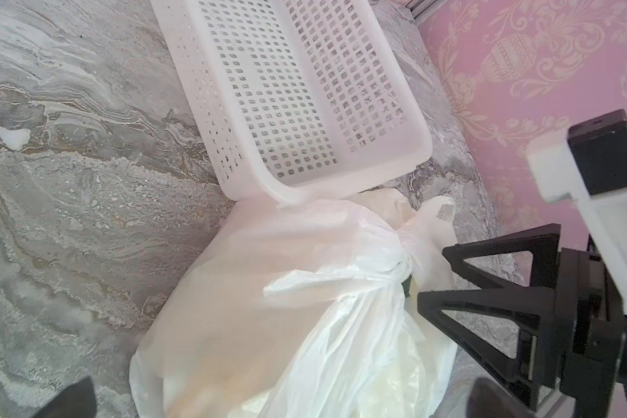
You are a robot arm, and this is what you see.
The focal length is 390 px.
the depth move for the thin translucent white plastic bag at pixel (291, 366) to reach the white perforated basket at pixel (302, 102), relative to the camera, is farther
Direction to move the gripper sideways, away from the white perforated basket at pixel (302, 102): left.
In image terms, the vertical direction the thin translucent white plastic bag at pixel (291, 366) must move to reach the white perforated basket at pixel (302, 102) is up.
